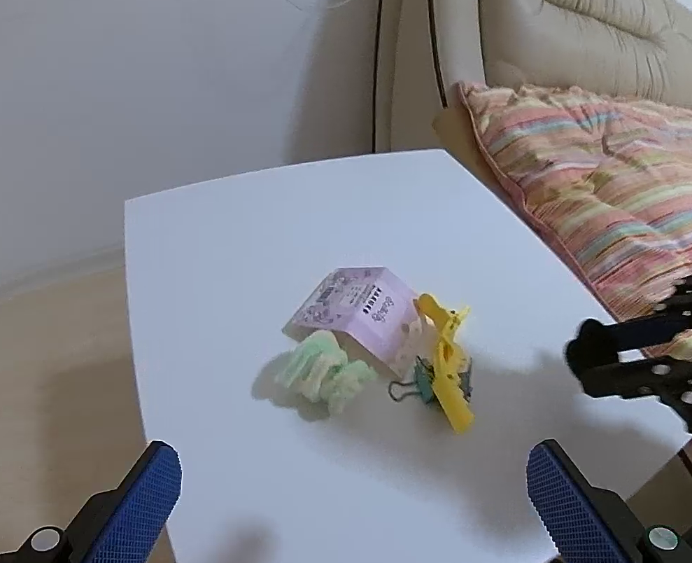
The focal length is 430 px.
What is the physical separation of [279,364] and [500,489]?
0.15 metres

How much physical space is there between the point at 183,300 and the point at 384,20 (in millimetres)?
798

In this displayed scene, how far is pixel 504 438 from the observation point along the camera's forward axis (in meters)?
0.23

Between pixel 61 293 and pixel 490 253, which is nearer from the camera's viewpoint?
pixel 490 253

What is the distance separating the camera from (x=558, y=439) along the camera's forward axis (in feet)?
0.74

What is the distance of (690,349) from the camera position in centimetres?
39.1

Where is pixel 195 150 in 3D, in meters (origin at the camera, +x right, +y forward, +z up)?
(-0.331, 0.887, 0.297)

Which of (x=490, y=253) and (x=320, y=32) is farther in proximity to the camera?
(x=320, y=32)

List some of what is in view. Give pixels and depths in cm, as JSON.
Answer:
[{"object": "green fluffy scrunchie", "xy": [322, 371], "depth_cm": 21.5}, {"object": "purple box", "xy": [357, 311], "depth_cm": 25.5}, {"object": "yellow clip", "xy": [448, 360], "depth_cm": 23.5}, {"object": "striped quilt", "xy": [630, 185], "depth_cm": 55.0}]

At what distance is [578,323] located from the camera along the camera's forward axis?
297 mm

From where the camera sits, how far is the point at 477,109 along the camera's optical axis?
65.6 cm

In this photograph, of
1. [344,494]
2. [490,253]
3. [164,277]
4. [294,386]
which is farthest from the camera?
[490,253]

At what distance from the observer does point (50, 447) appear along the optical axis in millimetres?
633

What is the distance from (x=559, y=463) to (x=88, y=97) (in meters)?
0.93

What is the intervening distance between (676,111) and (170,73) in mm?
1218

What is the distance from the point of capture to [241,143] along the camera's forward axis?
0.93 meters

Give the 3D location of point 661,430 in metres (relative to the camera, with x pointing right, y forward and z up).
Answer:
(0.223, 0.231, -0.098)

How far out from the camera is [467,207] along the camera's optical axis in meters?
0.39
